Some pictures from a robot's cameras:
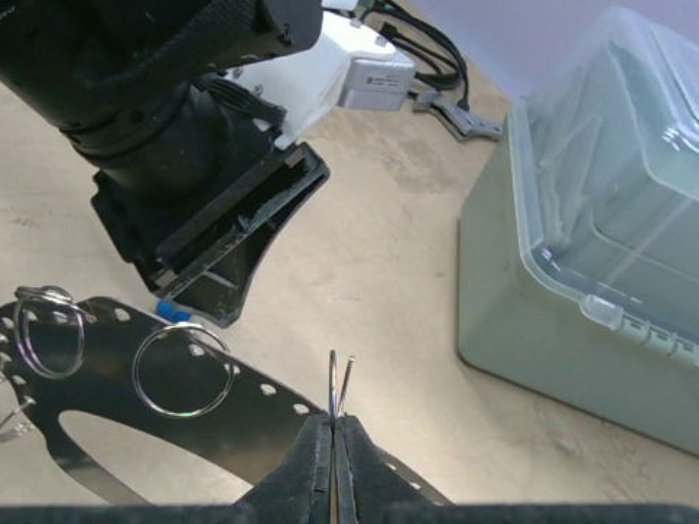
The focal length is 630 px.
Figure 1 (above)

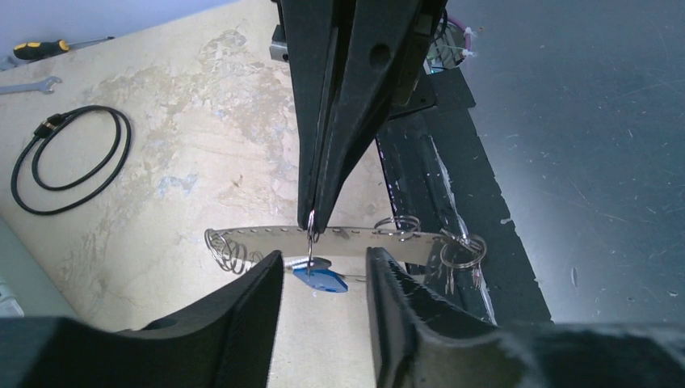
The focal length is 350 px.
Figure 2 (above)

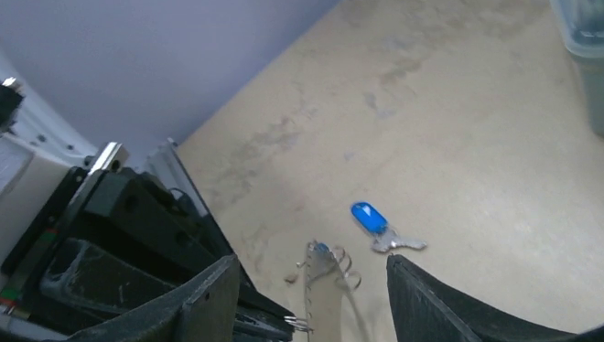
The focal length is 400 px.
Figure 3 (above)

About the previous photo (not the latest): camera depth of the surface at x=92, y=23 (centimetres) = 64.8
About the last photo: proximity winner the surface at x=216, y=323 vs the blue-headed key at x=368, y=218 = surface at x=216, y=323
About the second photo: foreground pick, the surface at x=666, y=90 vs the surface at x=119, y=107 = surface at x=666, y=90
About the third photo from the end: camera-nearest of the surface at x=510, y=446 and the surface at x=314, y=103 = surface at x=314, y=103
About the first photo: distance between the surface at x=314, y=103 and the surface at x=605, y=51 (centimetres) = 25.6
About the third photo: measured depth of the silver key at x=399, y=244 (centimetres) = 36.5
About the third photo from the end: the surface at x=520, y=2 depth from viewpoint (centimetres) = 80.8
